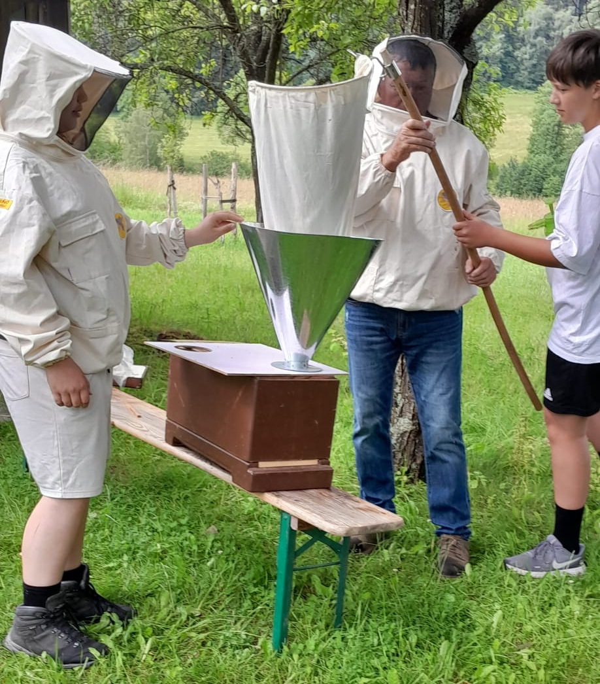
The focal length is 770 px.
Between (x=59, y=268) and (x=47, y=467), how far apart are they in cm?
62

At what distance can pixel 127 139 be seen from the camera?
107 ft

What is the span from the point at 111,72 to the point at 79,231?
1.58ft

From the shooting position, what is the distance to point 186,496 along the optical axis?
152 inches

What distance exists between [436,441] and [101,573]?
1434 mm

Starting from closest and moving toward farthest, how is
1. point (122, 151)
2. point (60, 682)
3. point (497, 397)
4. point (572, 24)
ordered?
point (60, 682), point (497, 397), point (572, 24), point (122, 151)

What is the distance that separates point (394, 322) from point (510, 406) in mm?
2388

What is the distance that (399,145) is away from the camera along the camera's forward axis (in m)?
2.60

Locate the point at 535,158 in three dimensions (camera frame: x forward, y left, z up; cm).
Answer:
(2283, -700, 545)

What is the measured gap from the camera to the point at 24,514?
3.57 m

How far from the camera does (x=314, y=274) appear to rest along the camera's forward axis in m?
2.45

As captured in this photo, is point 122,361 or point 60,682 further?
point 122,361

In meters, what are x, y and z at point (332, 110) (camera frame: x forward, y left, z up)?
(2.28, -0.10, 0.68)

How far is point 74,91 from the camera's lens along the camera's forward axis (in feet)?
7.28

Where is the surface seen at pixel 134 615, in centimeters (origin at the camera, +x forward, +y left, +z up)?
(277, 60, -98)

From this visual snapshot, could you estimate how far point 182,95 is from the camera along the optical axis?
34.6 ft

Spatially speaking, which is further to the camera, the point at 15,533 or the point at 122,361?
the point at 122,361

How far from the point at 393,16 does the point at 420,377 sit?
7.07 m

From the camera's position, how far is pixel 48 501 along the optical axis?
242cm

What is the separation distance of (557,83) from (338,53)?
20.1 feet

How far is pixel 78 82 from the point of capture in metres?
2.20

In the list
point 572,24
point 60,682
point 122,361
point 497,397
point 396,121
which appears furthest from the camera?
point 572,24

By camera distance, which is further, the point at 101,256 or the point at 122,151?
the point at 122,151
